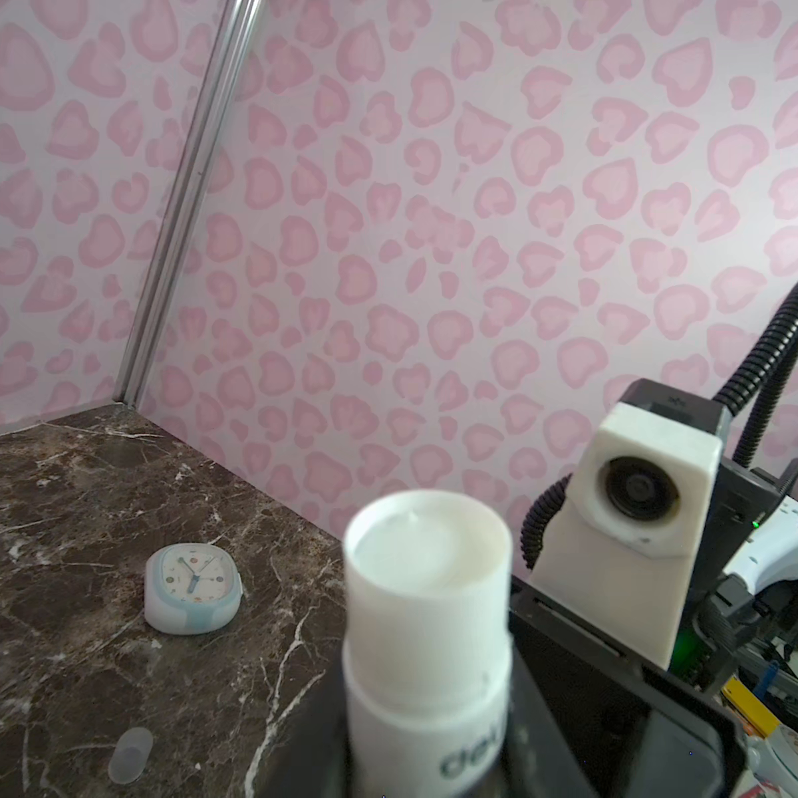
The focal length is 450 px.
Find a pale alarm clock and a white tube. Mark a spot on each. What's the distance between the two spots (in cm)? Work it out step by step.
Pale alarm clock: at (193, 577), depth ≈ 49.2 cm
White tube: at (428, 541), depth ≈ 6.1 cm
Difference across the image ≈ 30.2 cm
Depth difference = 49.2 − 6.1 = 43.1 cm
Total distance = √(difference across the image² + depth difference²) = √(30.2² + 43.1²) = 52.6 cm
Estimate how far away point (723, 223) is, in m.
0.602
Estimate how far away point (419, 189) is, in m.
0.663
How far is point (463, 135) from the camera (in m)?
0.639
